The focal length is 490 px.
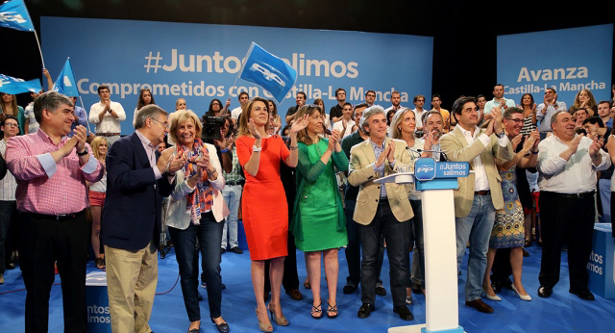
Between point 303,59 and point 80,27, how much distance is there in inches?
160

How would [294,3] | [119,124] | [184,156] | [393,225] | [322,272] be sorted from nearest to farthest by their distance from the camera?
[184,156] → [393,225] → [322,272] → [119,124] → [294,3]

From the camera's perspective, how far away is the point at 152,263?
3385 millimetres

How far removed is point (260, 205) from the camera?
12.4 feet

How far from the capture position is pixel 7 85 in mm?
4402

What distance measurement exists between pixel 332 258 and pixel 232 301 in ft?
3.72

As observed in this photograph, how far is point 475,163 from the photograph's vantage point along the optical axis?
13.9 ft

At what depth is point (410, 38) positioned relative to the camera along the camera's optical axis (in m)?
10.2

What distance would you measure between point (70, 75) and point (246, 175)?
2192mm

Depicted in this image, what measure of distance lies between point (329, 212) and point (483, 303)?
62.0 inches

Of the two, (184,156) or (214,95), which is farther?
(214,95)

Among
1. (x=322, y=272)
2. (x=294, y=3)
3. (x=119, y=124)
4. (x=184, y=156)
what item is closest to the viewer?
(x=184, y=156)

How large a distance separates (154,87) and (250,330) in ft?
20.8

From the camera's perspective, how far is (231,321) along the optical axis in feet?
13.2

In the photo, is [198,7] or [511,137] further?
[198,7]

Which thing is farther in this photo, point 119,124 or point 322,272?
point 119,124

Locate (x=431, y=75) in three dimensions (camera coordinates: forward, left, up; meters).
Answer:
(10.40, -2.62, 1.91)

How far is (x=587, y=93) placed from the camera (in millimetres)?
7648

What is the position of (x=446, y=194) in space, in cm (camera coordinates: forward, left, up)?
(260, -73, -15)

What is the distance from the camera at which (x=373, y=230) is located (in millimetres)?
4012

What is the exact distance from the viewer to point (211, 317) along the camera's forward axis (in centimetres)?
385

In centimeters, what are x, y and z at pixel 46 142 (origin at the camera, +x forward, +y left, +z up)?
(313, 165, 15)

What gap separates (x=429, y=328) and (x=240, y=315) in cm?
208
